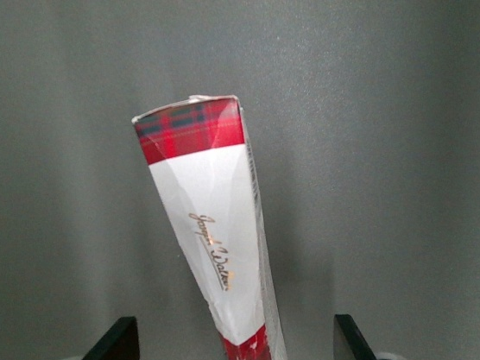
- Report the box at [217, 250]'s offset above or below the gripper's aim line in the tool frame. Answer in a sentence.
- Go 4 cm up.
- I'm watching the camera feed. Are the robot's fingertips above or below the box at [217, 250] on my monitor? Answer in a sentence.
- The robot's fingertips appear below the box at [217, 250] in the 2D image.
